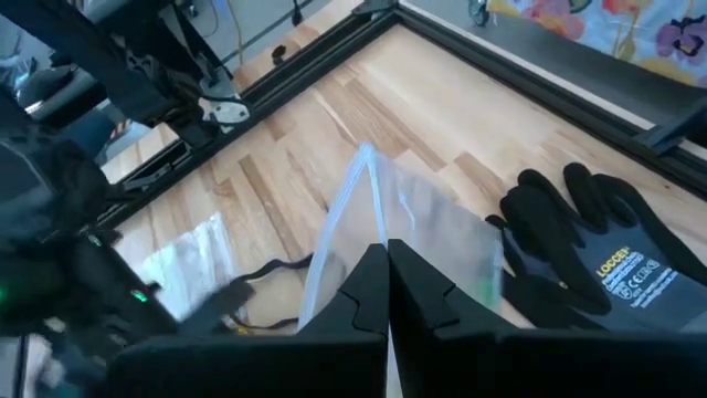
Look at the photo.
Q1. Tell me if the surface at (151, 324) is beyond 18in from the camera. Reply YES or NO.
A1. NO

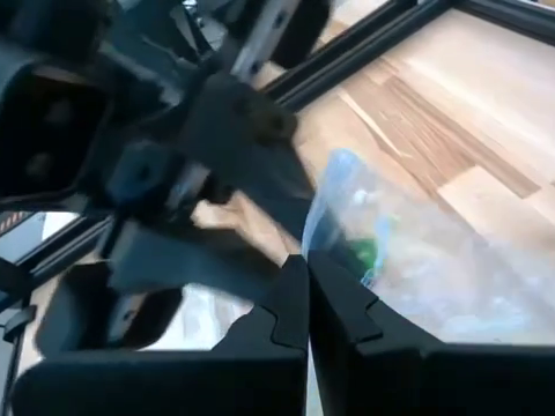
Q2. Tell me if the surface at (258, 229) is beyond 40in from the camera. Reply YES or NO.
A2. NO

